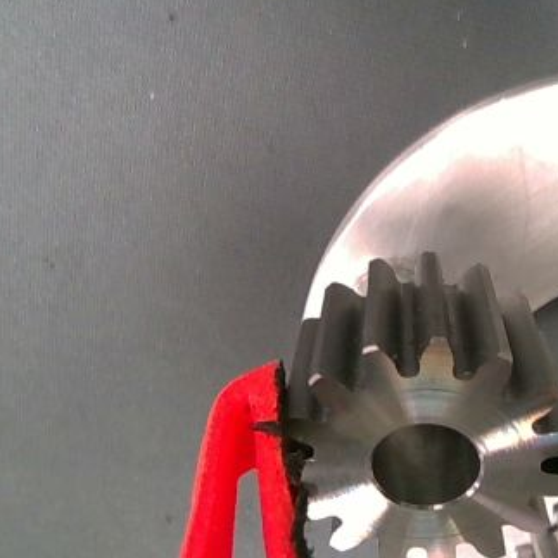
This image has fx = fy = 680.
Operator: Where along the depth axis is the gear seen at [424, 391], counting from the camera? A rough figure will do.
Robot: Approximately 3 inches
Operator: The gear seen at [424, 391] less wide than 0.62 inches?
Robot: No
